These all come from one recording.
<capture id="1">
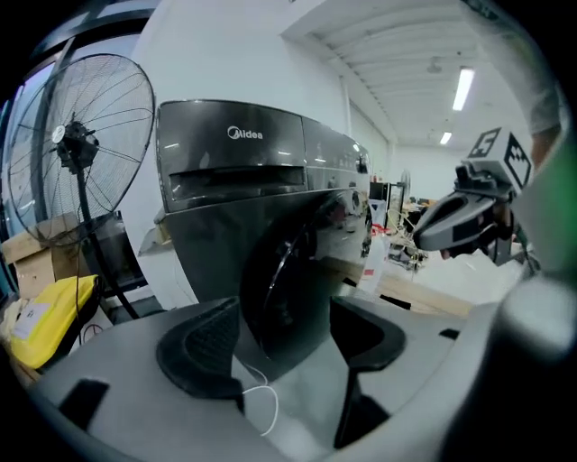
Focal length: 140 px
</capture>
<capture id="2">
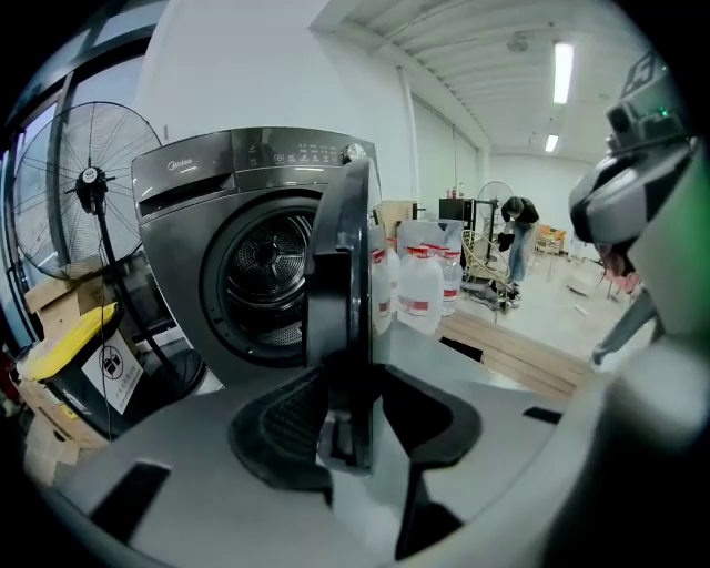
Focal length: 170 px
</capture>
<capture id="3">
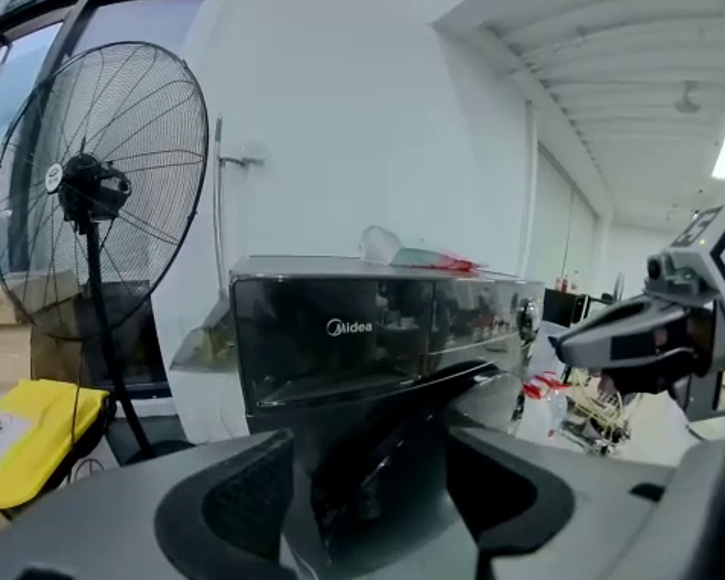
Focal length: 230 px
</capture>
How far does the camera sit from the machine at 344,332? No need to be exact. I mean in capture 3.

0.2m

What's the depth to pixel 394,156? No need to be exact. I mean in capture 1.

3.9m

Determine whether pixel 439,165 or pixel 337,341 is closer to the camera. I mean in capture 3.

pixel 337,341

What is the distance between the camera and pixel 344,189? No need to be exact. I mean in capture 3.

1.0m

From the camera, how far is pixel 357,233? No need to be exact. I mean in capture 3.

1.0m

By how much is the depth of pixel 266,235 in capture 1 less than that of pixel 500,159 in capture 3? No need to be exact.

1.2m

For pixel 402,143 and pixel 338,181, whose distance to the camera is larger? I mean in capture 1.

pixel 402,143

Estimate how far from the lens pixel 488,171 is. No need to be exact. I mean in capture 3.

1.4m

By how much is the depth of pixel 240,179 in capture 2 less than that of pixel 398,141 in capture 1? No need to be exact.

3.4m

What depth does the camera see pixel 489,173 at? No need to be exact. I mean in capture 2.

3.5m

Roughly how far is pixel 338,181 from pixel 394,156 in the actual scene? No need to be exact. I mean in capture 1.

5.9m

